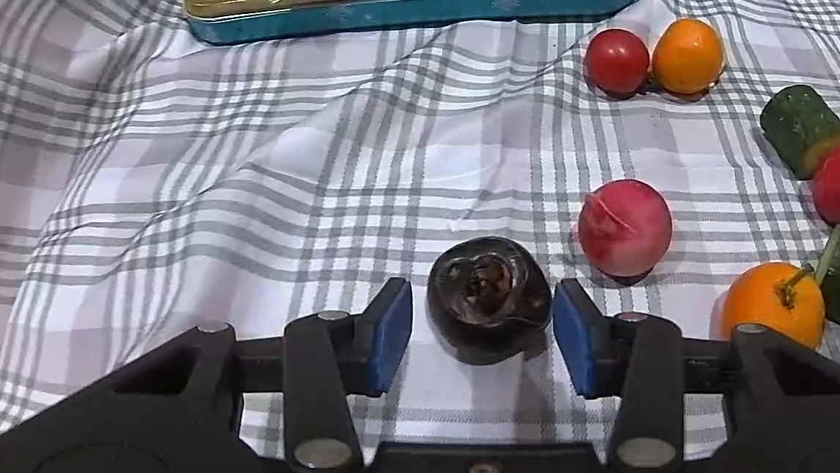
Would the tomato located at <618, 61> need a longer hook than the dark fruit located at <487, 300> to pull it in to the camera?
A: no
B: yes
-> B
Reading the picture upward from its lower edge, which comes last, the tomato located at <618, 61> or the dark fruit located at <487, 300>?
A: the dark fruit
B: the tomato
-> B
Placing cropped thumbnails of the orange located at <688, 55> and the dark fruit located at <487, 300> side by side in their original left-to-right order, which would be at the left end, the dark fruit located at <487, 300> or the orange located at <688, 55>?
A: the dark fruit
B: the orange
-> A
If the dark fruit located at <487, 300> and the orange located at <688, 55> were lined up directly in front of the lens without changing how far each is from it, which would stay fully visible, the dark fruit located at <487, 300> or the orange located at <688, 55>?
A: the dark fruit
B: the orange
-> A
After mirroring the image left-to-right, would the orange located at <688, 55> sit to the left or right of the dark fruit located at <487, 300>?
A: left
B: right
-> A
